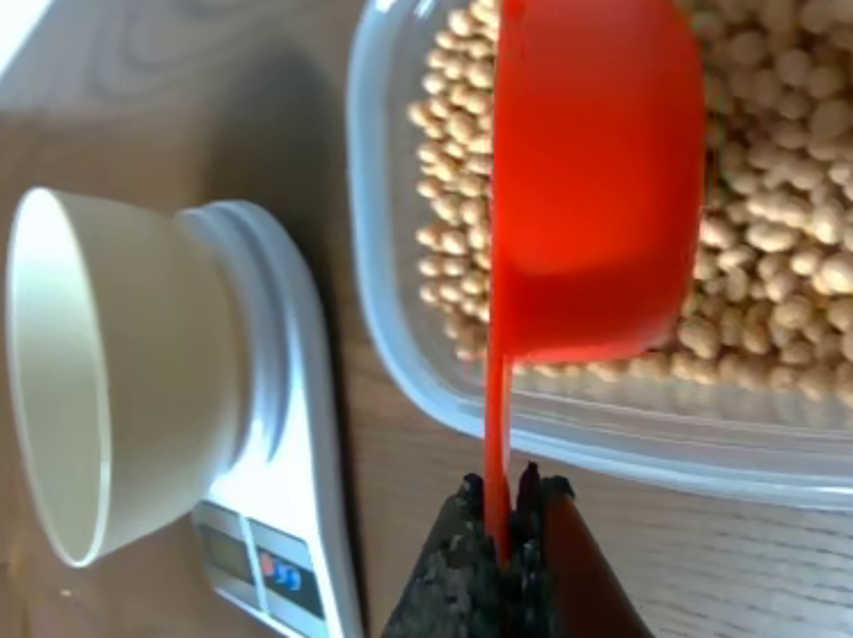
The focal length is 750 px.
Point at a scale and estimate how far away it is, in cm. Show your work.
Pixel: (268, 515)
Edges: (234, 203), (284, 634)
Size in pixels = sqrt((284 - 234)**2 + (634 - 203)**2) = 434 px
Actual size ~ 21.9 cm
Distance from the camera = focal length * actual size / size in pixels = 750 * 21.9 / 434 = 37.8 cm
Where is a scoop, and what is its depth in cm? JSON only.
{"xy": [598, 81], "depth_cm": 10.1}
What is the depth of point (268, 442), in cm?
33.4
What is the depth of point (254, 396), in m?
0.323
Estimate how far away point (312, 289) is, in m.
0.342
